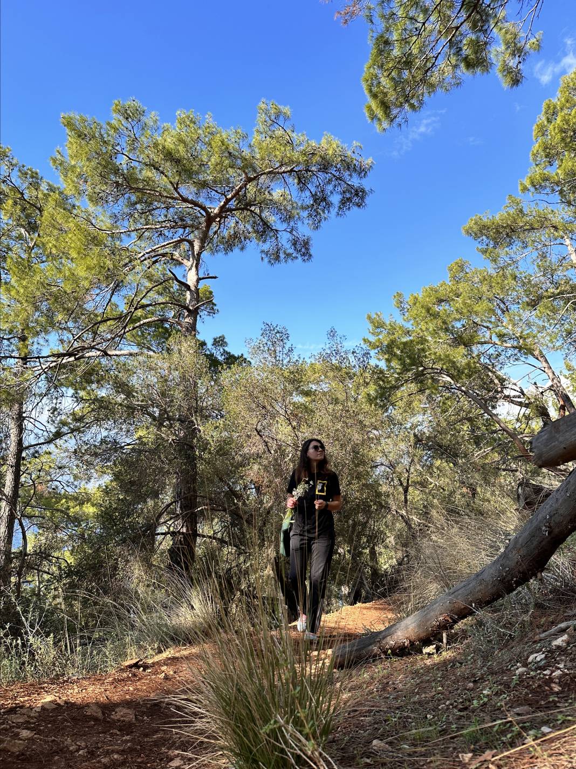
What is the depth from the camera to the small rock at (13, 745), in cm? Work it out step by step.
Edges: (0, 744), (24, 748)
Actual size parallel to the image plane ≈ 10.4 cm
Size in pixels = √((24 − 0)² + (748 − 744)²) = 24 px
Focal length ≈ 460 px
Distance from the camera = focal length × actual size ÷ size in pixels = 460 × 10.4 ÷ 24 = 199.3 cm
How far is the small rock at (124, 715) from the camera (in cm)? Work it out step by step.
Edges: (110, 716), (135, 719)
Actual size parallel to the image plane ≈ 13.4 cm
Size in pixels = √((135 − 110)² + (719 − 716)²) = 25 px
Distance from the camera = focal length × actual size ÷ size in pixels = 460 × 13.4 ÷ 25 = 246.6 cm
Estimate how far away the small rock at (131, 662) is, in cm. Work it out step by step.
Edges: (121, 664), (145, 663)
Actual size parallel to the image plane ≈ 18.8 cm
Size in pixels = √((145 − 121)² + (664 − 663)²) = 24 px
Distance from the camera = focal length × actual size ÷ size in pixels = 460 × 18.8 ÷ 24 = 360.3 cm
